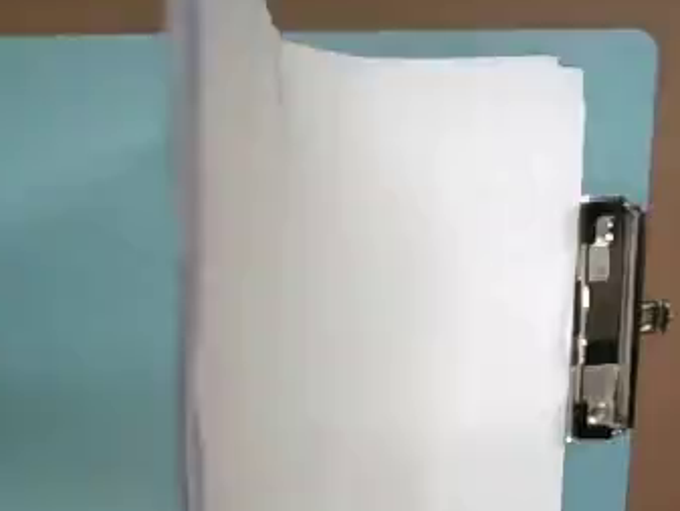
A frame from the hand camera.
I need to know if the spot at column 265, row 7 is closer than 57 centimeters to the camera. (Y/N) Y.
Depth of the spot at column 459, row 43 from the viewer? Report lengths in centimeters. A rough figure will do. 30 centimeters.
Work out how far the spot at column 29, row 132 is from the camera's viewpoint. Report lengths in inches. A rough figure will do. 11 inches.
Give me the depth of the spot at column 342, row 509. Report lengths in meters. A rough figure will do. 0.30 meters.
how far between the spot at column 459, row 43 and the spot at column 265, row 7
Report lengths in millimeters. 71 millimeters.
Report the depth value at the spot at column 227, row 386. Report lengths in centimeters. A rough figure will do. 28 centimeters.
